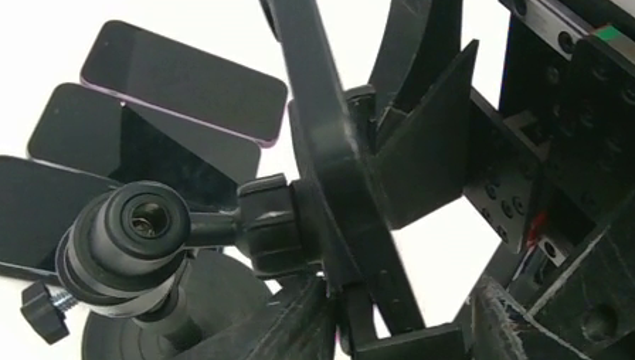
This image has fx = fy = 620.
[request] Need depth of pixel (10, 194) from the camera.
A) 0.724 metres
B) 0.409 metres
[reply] B
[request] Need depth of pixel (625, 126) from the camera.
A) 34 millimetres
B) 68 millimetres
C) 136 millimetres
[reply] C
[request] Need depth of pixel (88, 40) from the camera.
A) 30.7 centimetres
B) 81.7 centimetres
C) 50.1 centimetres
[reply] C
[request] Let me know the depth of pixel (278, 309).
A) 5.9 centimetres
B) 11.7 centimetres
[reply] B
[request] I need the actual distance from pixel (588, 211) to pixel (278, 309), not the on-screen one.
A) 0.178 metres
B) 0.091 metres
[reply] B
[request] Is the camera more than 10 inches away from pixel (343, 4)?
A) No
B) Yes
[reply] B
